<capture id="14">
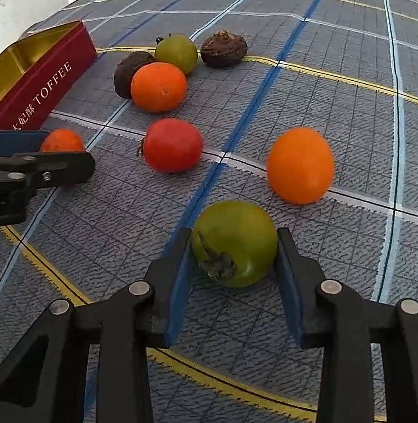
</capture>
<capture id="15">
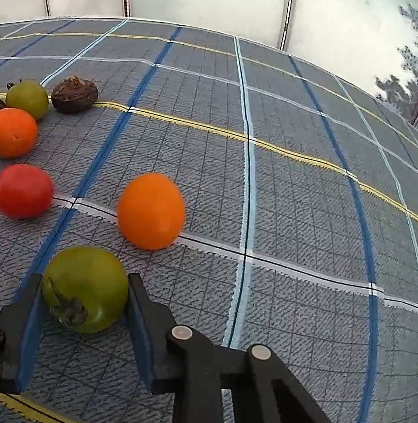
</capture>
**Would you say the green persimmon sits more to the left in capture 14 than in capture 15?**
No.

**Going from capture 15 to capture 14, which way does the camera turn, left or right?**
Left.

